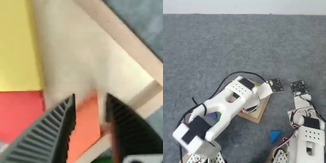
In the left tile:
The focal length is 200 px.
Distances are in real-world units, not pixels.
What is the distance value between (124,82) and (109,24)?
0.040 metres

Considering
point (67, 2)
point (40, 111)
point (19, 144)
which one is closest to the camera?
point (19, 144)

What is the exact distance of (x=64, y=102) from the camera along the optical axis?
11.7cm

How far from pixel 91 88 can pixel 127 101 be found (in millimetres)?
27

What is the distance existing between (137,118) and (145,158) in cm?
3.0

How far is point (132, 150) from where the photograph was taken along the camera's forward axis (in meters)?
0.083

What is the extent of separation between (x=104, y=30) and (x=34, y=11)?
0.136 feet

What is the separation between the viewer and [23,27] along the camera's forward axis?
0.368 ft

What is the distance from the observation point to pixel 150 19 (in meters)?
0.107

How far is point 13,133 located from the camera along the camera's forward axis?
0.150m

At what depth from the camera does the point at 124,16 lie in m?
0.109

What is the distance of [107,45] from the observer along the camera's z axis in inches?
4.74

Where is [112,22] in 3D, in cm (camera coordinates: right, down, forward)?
(1.7, -3.3, 10.9)

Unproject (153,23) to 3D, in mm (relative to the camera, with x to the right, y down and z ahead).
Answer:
(40, -32, 108)

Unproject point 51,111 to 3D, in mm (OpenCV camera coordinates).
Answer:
(-16, 16, 109)

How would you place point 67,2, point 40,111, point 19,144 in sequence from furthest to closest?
point 40,111 → point 67,2 → point 19,144

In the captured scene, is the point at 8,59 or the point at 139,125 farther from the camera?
the point at 8,59

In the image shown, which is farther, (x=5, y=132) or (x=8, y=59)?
(x=5, y=132)

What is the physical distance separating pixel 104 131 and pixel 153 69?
0.191 feet

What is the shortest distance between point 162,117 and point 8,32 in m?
0.114

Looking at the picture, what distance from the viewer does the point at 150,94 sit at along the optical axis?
0.131 metres

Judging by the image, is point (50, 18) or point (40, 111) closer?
point (50, 18)

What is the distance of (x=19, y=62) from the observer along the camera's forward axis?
12.2cm
